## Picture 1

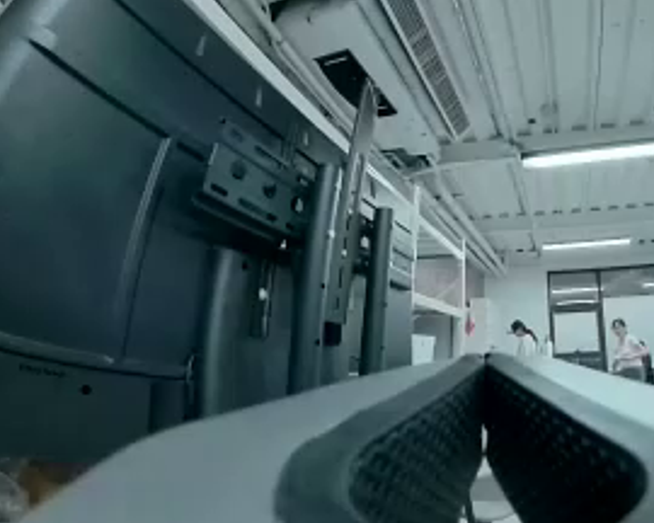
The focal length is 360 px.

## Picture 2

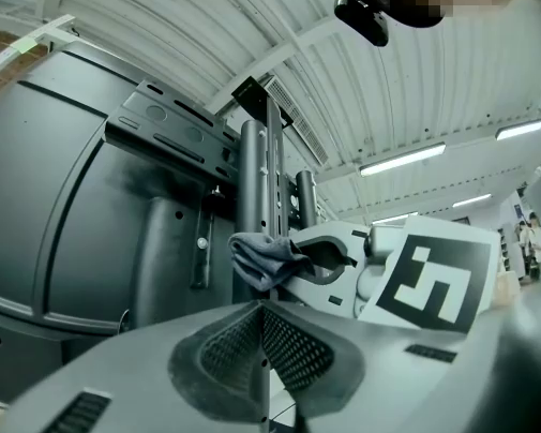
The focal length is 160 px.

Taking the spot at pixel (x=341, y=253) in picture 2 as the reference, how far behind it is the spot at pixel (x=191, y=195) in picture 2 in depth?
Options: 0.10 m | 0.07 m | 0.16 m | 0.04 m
0.10 m

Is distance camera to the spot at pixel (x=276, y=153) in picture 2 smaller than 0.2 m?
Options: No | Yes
No

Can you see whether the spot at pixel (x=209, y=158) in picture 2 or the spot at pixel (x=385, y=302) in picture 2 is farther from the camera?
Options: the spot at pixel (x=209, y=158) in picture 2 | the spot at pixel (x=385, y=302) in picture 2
the spot at pixel (x=209, y=158) in picture 2

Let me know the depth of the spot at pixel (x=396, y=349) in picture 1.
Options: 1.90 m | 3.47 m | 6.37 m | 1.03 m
1.03 m

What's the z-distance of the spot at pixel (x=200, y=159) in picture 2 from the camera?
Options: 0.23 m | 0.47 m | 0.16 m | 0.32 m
0.23 m

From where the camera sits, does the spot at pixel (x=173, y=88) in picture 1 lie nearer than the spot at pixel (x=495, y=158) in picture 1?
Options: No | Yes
Yes

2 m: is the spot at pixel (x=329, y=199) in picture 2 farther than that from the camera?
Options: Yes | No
Yes

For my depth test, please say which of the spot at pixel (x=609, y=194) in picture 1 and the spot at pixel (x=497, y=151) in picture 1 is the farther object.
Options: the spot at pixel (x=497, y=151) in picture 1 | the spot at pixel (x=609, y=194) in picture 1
the spot at pixel (x=609, y=194) in picture 1

